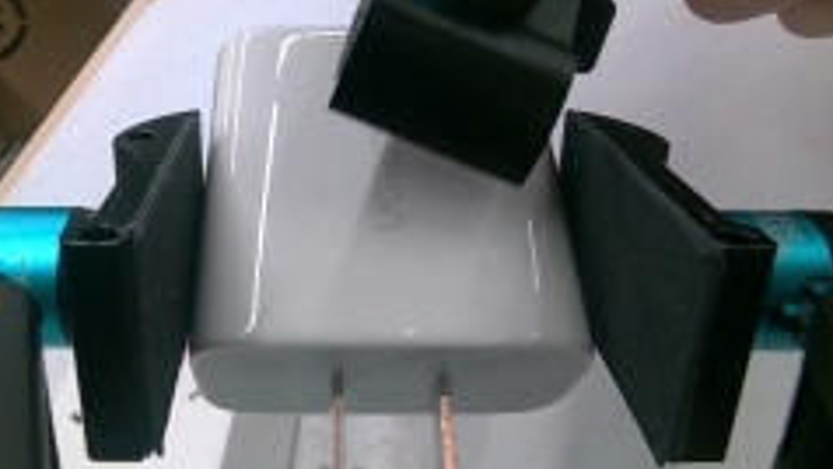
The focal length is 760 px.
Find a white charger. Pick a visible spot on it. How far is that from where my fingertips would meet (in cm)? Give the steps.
Where the fingertips would meet: at (380, 215), depth ≈ 11.4 cm
White charger: at (390, 278), depth ≈ 8.5 cm
Ahead = object depth − fingertip depth = 8.5 − 11.4 = -2.9 cm
Right of the fingertips ≈ -0.1 cm
Down from the fingertips ≈ 0.5 cm
Total distance = √(ahead² + right² + down²) = √((-2.9)² + (-0.1)² + 0.5²) = 2.9 cm
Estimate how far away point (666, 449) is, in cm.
7.8
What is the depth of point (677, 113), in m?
0.240
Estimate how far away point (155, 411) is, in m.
0.080
